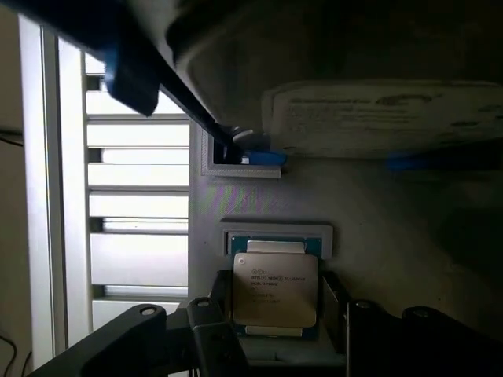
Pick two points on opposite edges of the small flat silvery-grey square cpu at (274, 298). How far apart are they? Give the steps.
True size ≈ 3.4 cm
Edge pixels: (274, 326), (276, 254)
Size in pixels = √((276 - 274)² + (326 - 254)²) = 72 px
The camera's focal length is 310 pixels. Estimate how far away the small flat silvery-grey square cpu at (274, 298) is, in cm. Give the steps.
Distance from the camera = focal length × true size / size in pixels = 310 × 3.4 / 72 = 14.6 cm
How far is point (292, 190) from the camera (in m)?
0.163
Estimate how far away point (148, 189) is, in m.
0.173
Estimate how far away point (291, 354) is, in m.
0.165
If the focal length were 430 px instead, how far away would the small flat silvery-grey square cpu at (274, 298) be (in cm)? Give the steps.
Distance from the camera = focal length × true size / size in pixels = 430 × 3.4 / 72 = 20.3 cm
